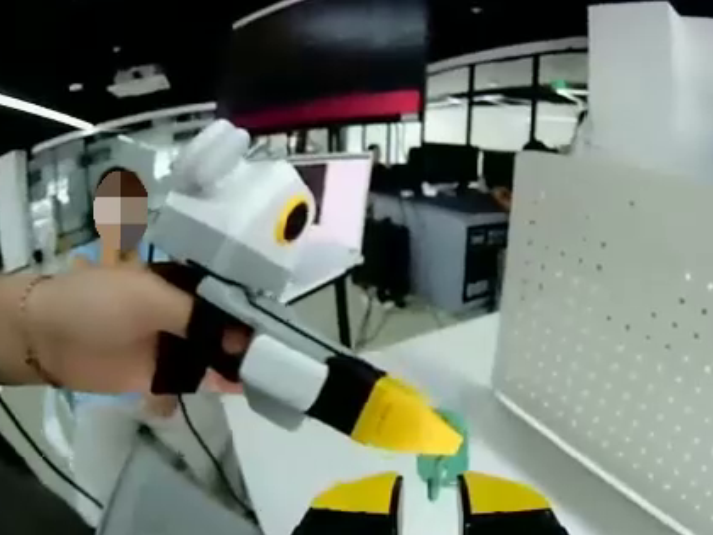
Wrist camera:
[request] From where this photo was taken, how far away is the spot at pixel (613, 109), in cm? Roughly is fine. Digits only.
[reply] 199
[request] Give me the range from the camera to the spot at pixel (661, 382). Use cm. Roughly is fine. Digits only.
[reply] 25
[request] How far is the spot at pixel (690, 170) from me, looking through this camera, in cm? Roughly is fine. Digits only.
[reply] 168
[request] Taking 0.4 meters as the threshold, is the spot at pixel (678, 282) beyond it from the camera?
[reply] no
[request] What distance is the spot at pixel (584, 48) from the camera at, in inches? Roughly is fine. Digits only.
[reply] 104
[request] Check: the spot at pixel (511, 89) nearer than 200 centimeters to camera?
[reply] no
